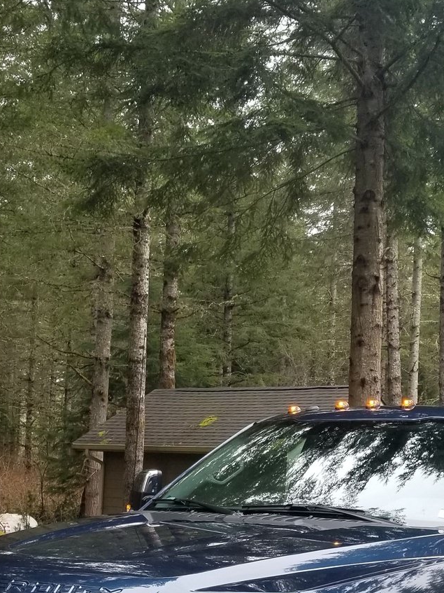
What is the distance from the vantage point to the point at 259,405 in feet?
71.1

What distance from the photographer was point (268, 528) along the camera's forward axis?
347 cm

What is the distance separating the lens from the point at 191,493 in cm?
446

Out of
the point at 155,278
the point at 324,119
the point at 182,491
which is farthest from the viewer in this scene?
the point at 155,278

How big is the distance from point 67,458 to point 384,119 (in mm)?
15896

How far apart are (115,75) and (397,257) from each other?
18.3 metres

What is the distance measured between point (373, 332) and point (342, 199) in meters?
6.40

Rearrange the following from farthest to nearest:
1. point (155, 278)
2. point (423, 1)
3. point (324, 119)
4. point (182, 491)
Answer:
point (155, 278), point (324, 119), point (423, 1), point (182, 491)

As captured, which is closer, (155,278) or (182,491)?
(182,491)

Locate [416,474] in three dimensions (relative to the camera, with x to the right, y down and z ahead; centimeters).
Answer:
(80, 73, 390)

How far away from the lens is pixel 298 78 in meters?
11.1

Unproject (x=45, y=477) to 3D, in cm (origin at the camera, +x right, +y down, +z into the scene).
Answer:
(-430, 442, 2362)

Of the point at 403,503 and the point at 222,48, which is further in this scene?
the point at 222,48

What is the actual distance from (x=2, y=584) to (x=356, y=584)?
1.06m

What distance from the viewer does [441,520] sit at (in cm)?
354

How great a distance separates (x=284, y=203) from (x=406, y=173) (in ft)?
5.01

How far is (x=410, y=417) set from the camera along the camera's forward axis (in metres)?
4.33

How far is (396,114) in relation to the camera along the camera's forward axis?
33.6 feet

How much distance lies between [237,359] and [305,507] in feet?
98.8

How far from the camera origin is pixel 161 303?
26.8 meters

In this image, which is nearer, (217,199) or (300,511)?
(300,511)

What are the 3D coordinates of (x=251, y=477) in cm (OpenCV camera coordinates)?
(13, 82, 435)

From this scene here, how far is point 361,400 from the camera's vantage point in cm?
935
